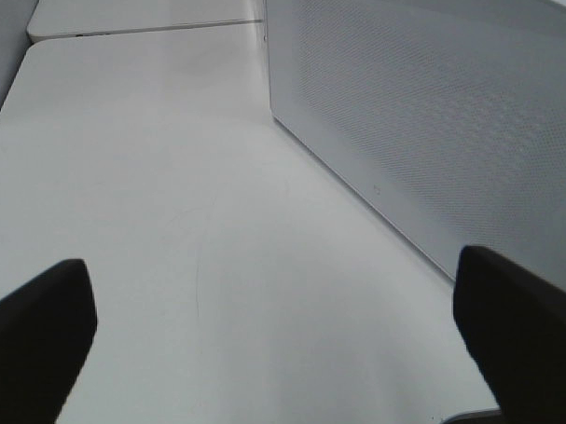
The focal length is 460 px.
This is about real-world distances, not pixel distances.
Q1. need distance the spot at pixel (24,250) to the spot at pixel (435,297)
A rough figure will do. Answer in a sentence.
A1. The distance is about 373mm.

Q2. distance from camera to the spot at pixel (542,293)? A rough figure will do. Tell me briefly.
A2. Roughly 93mm from the viewpoint.

Q3. in the picture how much farther away the spot at pixel (304,144) is than the spot at pixel (451,291)
A rough figure will do. Tell me briefly.
A3. 114mm behind.

